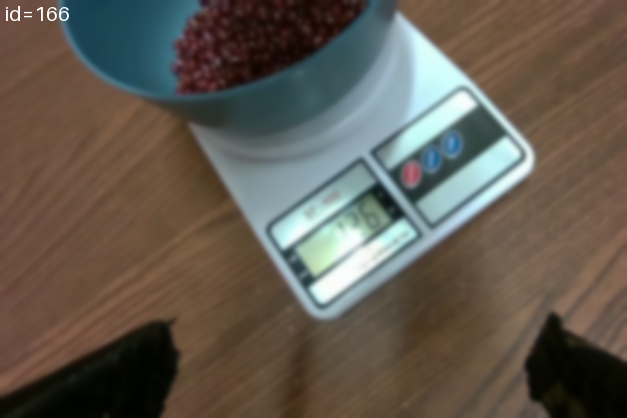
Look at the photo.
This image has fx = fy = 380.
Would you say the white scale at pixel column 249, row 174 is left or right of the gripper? Left
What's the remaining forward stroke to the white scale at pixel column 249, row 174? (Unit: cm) Around 13.7 centimeters
